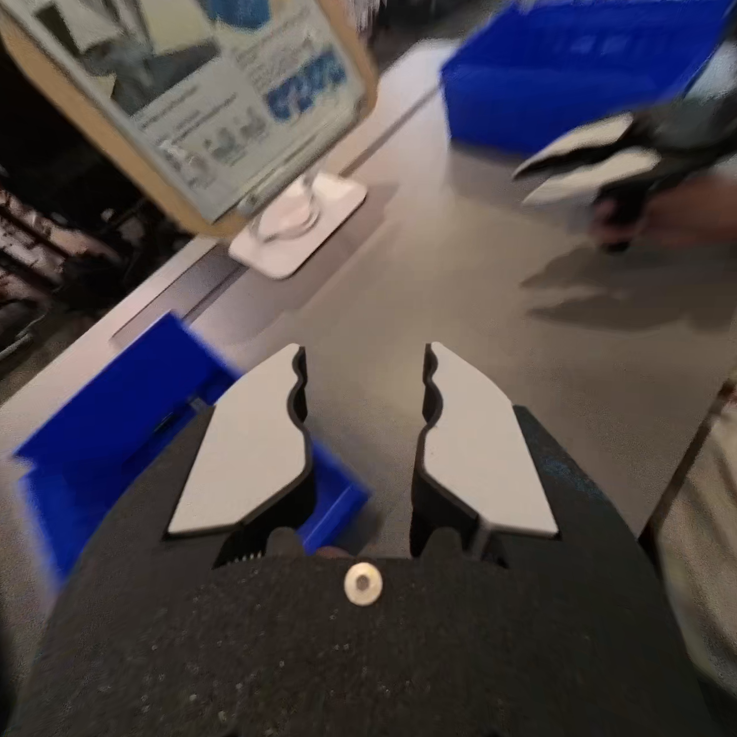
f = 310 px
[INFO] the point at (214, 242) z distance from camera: 573mm
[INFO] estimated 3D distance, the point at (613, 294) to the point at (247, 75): 469mm
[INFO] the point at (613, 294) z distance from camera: 338mm
